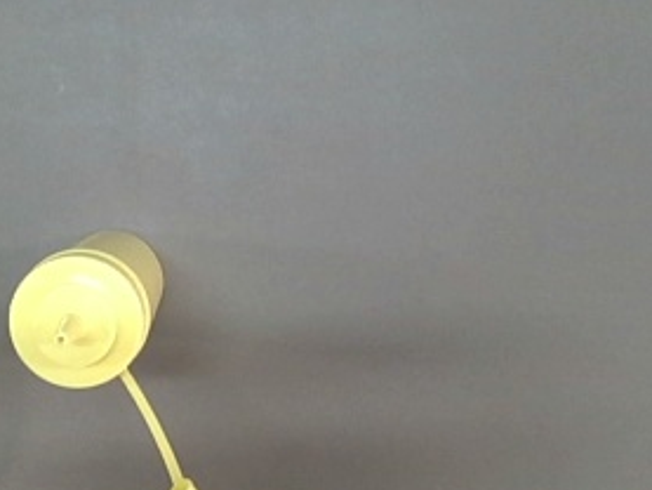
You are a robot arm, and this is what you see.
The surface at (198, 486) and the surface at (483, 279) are 22.5 cm apart.
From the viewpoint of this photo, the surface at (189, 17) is 56.0 cm away.
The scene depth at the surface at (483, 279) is 59.1 cm.
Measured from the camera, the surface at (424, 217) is 58.5 cm away.
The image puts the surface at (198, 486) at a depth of 57.8 cm.
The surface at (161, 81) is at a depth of 56.0 cm.
